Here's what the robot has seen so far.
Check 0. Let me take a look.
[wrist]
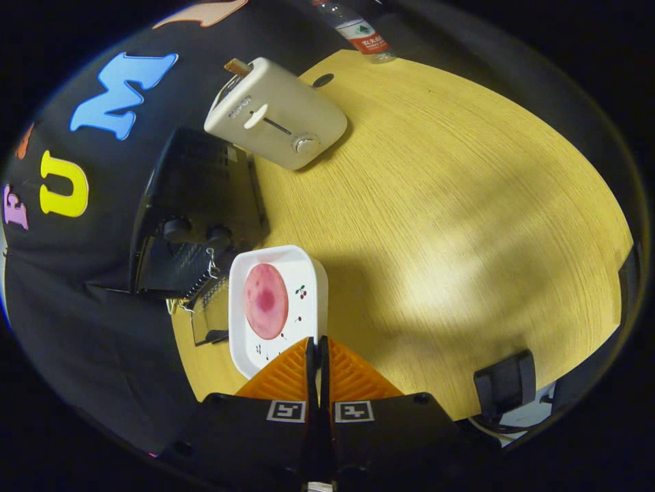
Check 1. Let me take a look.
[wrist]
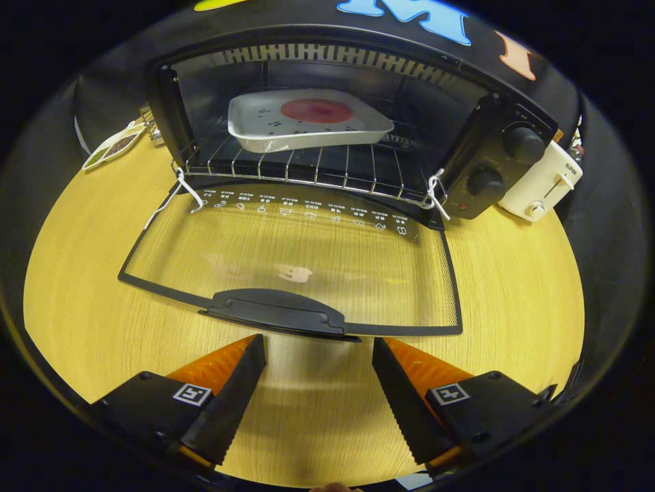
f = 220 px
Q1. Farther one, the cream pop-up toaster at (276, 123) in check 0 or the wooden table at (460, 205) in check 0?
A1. cream pop-up toaster

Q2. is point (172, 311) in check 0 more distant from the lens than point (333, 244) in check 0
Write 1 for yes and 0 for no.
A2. 1

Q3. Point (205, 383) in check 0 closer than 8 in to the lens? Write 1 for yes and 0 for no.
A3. 0

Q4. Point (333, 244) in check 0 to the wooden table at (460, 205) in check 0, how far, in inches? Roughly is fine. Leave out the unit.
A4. 6

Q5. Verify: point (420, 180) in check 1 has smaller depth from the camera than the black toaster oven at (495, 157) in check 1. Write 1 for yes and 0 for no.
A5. 0

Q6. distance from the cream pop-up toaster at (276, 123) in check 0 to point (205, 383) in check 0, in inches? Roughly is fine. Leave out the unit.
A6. 29

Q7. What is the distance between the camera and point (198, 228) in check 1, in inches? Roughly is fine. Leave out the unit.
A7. 7

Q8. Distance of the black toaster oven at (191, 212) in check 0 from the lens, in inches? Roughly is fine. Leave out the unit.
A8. 9

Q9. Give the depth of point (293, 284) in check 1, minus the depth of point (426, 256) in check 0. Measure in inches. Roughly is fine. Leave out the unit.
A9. -1

